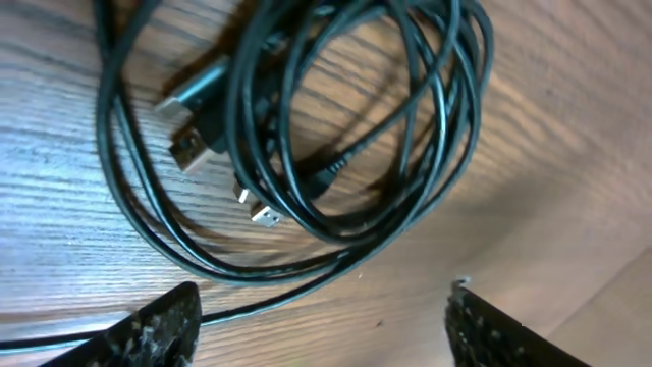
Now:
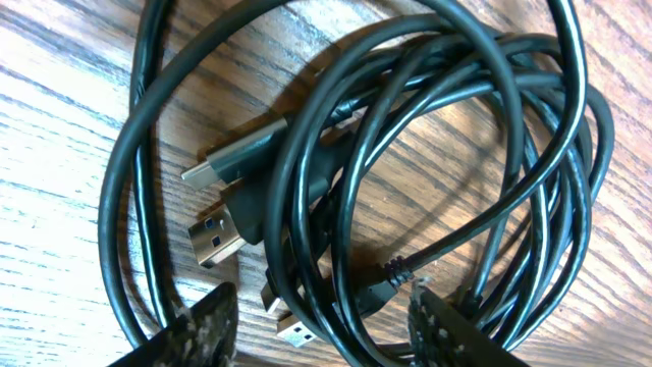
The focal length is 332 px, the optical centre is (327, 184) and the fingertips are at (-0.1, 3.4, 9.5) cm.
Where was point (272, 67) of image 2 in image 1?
[209, 10]
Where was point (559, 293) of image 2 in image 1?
[462, 164]
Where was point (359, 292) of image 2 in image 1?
[307, 180]
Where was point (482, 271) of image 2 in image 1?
[403, 155]
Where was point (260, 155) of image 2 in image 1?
[213, 86]
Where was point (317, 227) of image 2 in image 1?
[265, 138]
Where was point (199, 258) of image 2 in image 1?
[182, 170]
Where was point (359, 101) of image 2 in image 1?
[283, 33]
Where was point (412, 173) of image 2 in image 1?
[338, 84]
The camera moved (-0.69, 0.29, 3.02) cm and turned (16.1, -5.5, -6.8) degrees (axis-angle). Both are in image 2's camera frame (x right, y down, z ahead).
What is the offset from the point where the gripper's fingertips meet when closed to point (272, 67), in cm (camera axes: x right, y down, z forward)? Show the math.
Match in image 1: (209, 10)
Lens distortion: small
Corrected for the turn = (209, 10) rotated by (-16.1, 5.5, 6.8) degrees = (267, 110)
Shift in y = 110 - 67 = 43 px
Pixels from centre = 110 - 184 = -74 px
Depth = (focal length * move down - pixels from centre * move ahead) / shift = (332 * 0.29 - (-74) * 3.02) / 43 = (96.28 - (-223.48)) / 43 = 319.76 / 43 = 7.4 cm
Right of the camera = (x - centre x) * depth / focal length = (272 - 327) * 7.4 / 332 = -1.2 cm
Down from the camera = (y - centre y) * depth / focal length = (67 - 184) * 7.4 / 332 = -2.6 cm
Offset = (right, down, depth) - fingertips = (-1.2, -2.6, 7.4) - (-0.1, 3.4, 9.5) = (-1.1, -6.0, -2.1) cm
Between the fingers? no
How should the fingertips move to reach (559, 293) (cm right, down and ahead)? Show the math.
Match in image 1: (462, 164)
Lens distortion: small
Corrected for the turn = (462, 164) rotated by (-16.1, 5.5, 6.8) degrees = (502, 279)
Shift in x = 502 - 559 = -57 px
Pixels from centre = 502 - 327 = 175 px
Depth = (focal length * move right - pixels from centre * move ahead) / shift = (332 * (-0.69) - 175 * 3.02) / (-57) = (-229.08 - 528.5) / (-57) = -757.58 / (-57) = 13.3 cm
Right of the camera: about 9.5 cm
Down from the camera: about 4.4 cm
Offset = (right, down, depth) - fingertips = (9.5, 4.4, 13.3) - (-0.1, 3.4, 9.5) = (9.6, 1.0, 3.8) cm
Between the fingers? no
